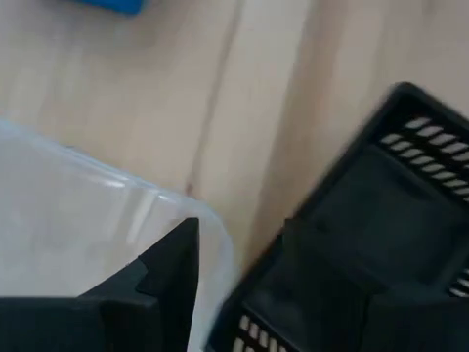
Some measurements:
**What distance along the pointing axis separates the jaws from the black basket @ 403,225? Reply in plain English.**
Estimated 0.076 m.

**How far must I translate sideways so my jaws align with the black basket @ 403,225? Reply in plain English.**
For the black basket @ 403,225: 0.109 m right.

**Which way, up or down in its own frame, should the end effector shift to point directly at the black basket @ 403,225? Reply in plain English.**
Move the gripper down.

